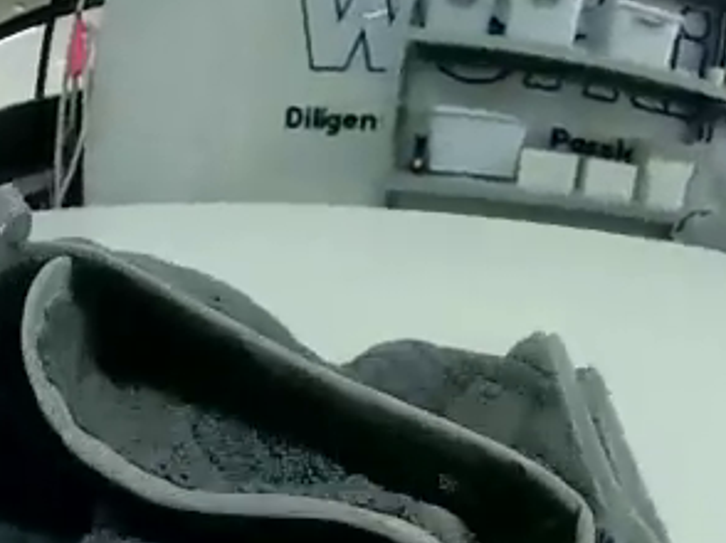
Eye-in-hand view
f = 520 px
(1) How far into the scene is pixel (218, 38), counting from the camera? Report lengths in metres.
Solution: ~2.40 m.
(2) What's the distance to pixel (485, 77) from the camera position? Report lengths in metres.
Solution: ~2.34 m.
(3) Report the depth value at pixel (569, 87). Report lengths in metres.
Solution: ~2.30 m.
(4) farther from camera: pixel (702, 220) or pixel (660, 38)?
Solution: Pixel (660, 38).
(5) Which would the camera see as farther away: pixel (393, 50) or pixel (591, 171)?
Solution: Pixel (393, 50).
